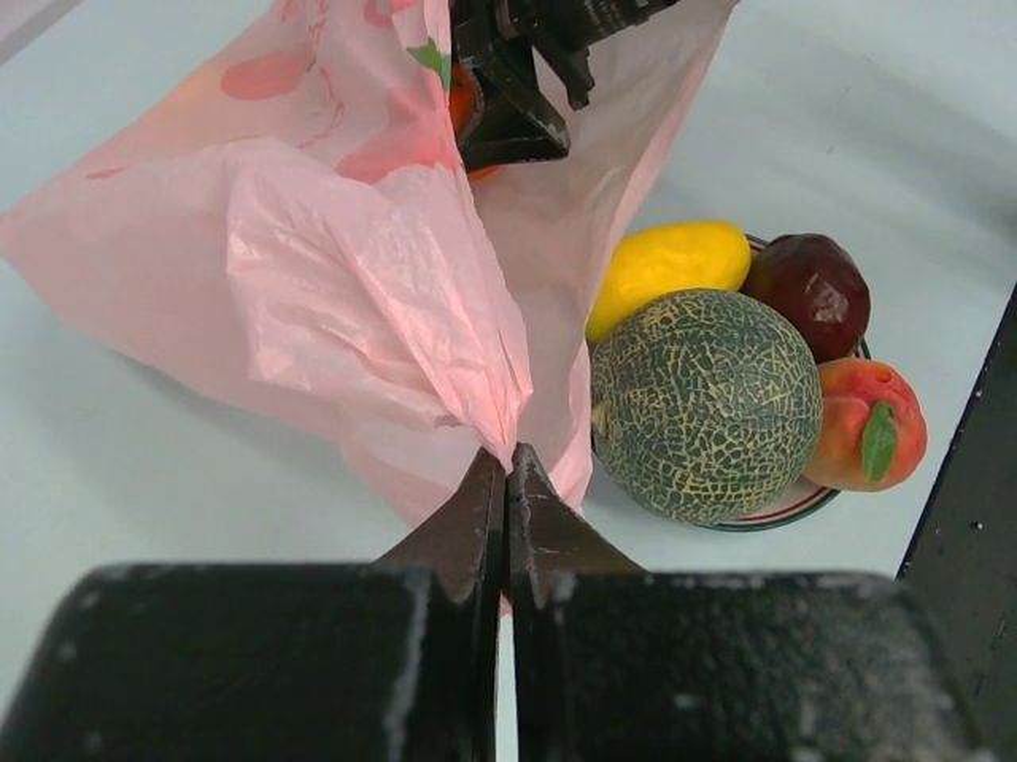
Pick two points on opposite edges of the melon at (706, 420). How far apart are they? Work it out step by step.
True span ≈ 11.5 cm
Endpoints: (706, 289), (706, 524)
Span in pixels = 524 - 289 = 235 px
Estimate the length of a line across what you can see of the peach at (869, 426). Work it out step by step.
True span ≈ 7.1 cm
Endpoints: (861, 491), (878, 362)
Span in pixels = √((878 - 861)² + (491 - 362)²) = 130 px
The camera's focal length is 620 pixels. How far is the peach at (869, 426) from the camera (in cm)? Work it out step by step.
Distance = focal length × true span / span in pixels = 620 × 7.1 / 130 = 33.9 cm
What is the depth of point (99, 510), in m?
0.357
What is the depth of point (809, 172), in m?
0.468
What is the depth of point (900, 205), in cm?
46.6
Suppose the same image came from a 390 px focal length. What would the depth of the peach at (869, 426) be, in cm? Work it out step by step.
Distance = focal length × true span / span in pixels = 390 × 7.1 / 130 = 21.3 cm
